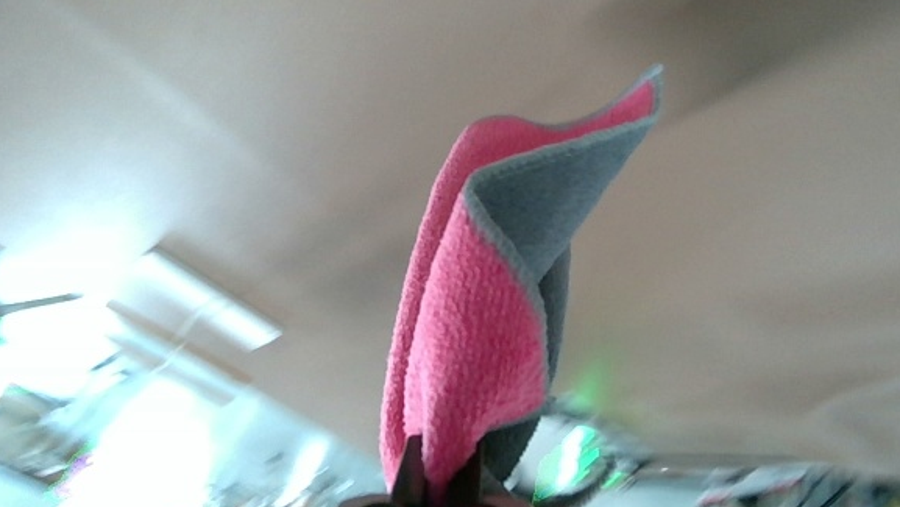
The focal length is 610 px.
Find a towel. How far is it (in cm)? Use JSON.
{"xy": [478, 331], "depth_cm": 15.8}
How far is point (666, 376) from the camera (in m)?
0.707
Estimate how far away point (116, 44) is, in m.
0.560
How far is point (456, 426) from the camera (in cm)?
15.1
